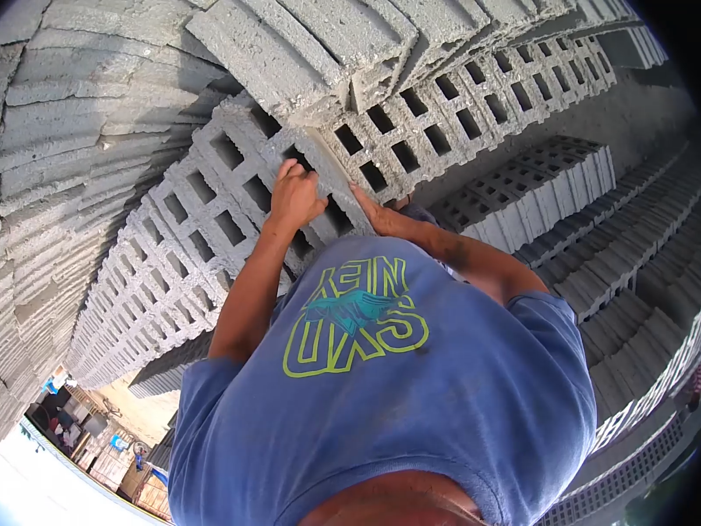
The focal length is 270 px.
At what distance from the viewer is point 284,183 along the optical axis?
445 millimetres

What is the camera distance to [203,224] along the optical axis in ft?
1.750

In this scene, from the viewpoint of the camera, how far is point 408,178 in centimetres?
64.5

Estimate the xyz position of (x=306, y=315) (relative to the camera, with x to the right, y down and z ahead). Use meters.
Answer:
(-0.042, 0.051, 0.256)

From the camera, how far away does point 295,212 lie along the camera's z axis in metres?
0.433

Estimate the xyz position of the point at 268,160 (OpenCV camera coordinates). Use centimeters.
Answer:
(-14.7, -19.2, 45.8)

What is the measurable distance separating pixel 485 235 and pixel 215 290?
89.6 centimetres

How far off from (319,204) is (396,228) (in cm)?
15.2

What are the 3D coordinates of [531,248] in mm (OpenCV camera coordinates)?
(883, -82, 1094)

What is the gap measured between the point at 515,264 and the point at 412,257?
0.536 feet

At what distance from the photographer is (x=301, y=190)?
17.09 inches

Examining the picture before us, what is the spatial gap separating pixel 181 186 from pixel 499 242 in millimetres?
1032

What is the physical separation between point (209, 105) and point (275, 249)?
43.5 cm

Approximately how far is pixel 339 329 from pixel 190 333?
674 millimetres

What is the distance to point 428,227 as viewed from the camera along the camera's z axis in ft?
1.570

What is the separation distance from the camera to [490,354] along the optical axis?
177 millimetres

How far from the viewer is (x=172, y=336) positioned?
2.336 ft

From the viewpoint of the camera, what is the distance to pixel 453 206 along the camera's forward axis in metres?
1.123
